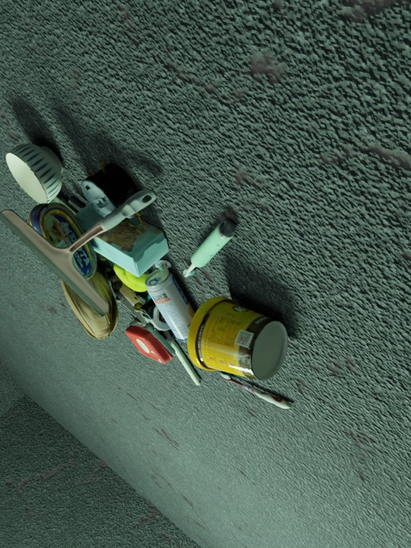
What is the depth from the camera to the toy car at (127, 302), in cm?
141.9
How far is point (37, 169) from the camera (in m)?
1.243
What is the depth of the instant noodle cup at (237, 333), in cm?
106.7
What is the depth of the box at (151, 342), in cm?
147.3
